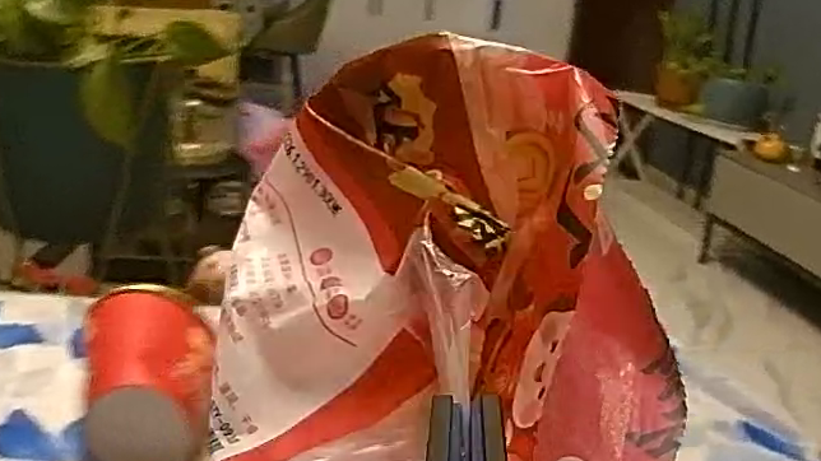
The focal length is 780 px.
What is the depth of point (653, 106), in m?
2.930
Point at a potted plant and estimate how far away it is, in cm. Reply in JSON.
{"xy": [683, 36], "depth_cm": 288.0}
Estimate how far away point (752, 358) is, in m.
1.783
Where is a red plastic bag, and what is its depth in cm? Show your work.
Pixel: (422, 242)
Endpoints: (222, 310), (635, 275)
Size in pixels = sqrt((635 - 222)^2 + (310 - 275)^2) = 414 px
True size ≈ 8.3 cm
Distance from the camera = focal length * true size / size in pixels = 780 * 8.3 / 414 = 15.6 cm
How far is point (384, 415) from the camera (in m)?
0.137
